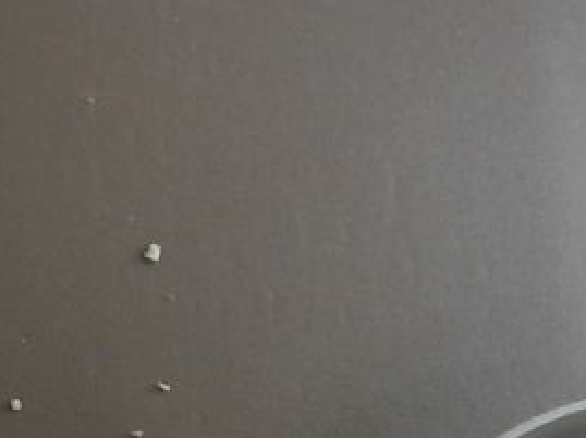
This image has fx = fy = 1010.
How far is point (203, 251) from point (356, 92)? Use mm. around 61 mm
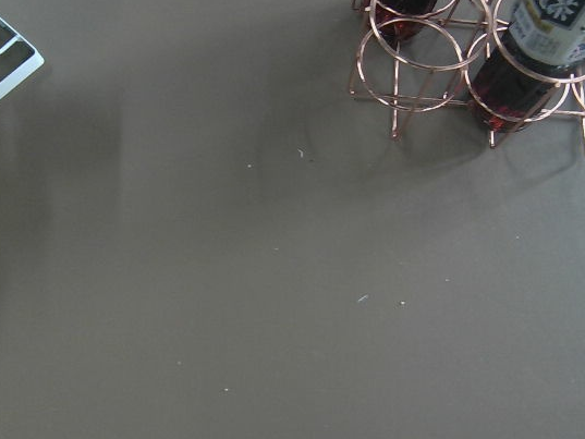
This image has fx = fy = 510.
How far is point (486, 421) from point (189, 352)? Use mm. around 237 mm
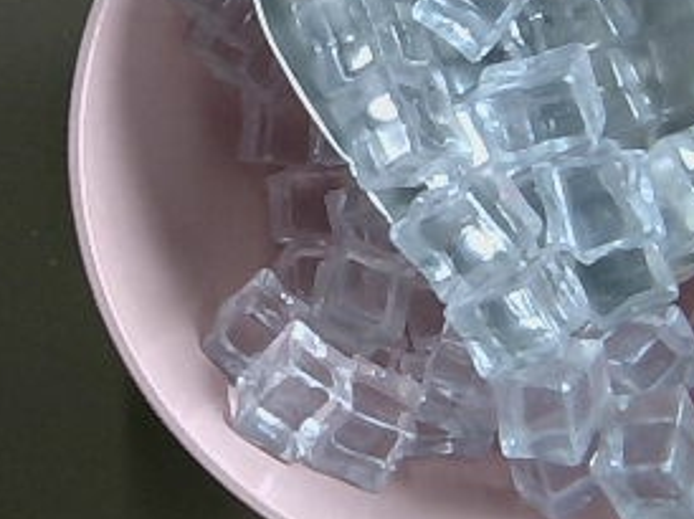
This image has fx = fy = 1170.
How far is point (335, 46) from point (421, 198)? Use mm. around 40 mm
